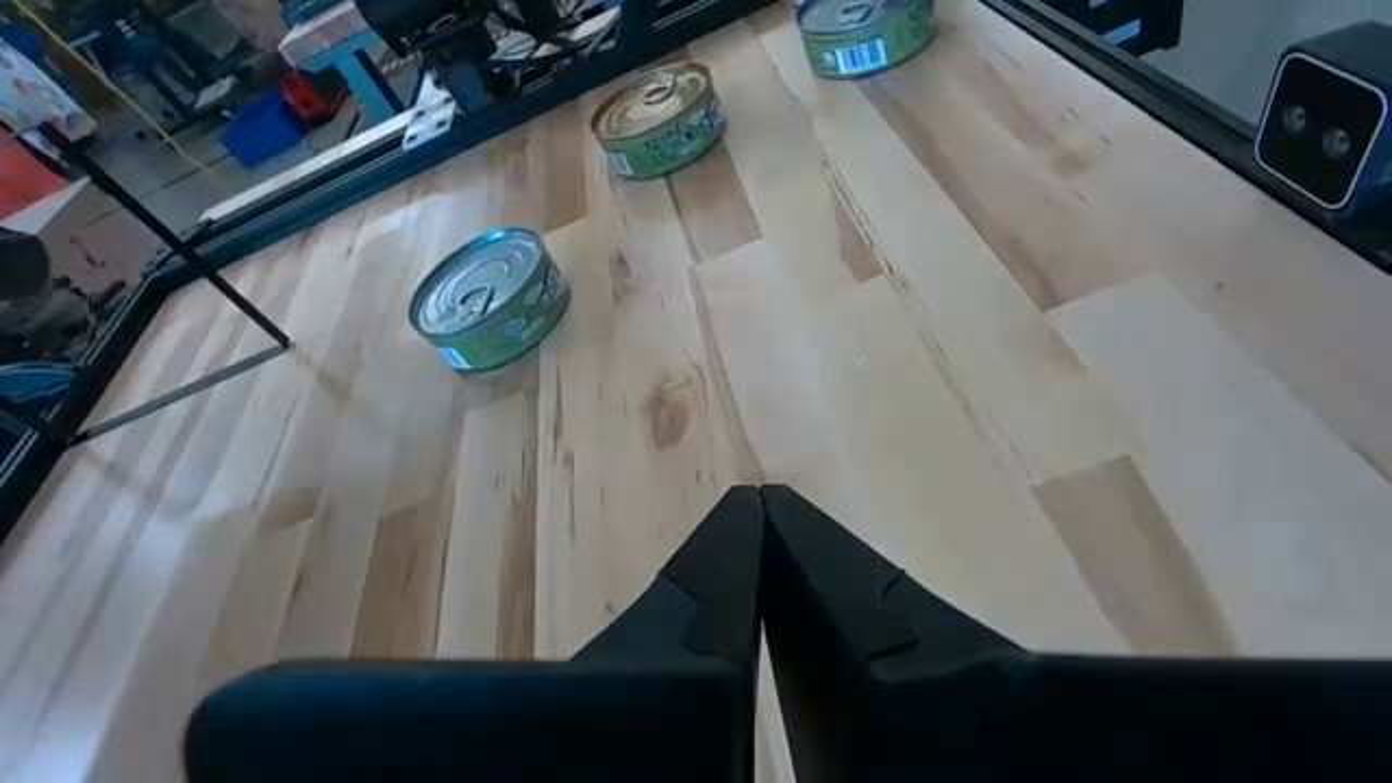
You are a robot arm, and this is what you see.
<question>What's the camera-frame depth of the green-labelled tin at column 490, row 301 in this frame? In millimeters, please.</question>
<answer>373 millimeters</answer>
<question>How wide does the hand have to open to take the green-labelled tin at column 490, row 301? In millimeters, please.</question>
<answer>77 millimeters</answer>
